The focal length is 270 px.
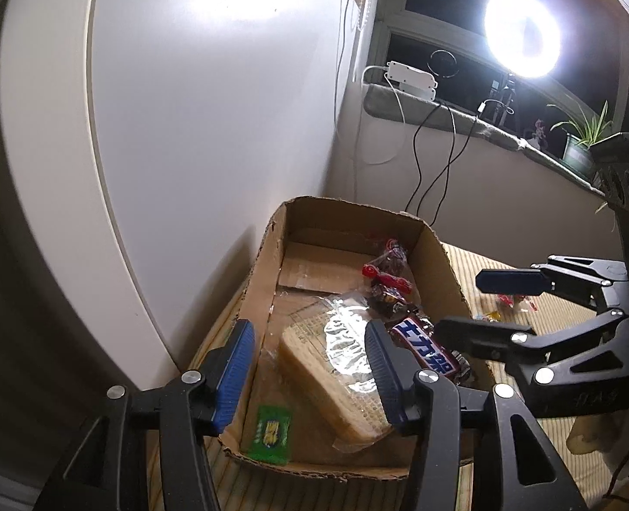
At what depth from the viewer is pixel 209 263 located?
8.22 inches

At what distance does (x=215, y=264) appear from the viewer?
0.714 feet

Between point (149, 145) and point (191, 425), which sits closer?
point (191, 425)

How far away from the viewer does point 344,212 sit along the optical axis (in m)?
0.300

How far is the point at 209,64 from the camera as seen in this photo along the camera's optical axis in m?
0.119

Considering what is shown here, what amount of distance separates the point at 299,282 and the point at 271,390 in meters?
0.116

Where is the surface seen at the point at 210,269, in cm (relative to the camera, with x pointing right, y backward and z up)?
(-8.6, -21.1, -1.2)

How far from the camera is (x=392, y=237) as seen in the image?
30.8cm

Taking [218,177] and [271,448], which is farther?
[218,177]

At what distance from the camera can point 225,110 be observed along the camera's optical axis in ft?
0.522

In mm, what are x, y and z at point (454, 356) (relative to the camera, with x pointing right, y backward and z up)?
(97, -157, -69)

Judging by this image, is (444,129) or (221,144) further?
(444,129)

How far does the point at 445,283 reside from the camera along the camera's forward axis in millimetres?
232

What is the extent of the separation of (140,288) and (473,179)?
0.710 metres

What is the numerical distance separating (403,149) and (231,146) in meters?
0.532

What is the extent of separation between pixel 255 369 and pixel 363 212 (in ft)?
0.663

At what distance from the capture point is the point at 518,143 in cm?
48.4

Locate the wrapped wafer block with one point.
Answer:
(337,385)

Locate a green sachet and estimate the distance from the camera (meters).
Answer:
(271, 435), 0.146 meters
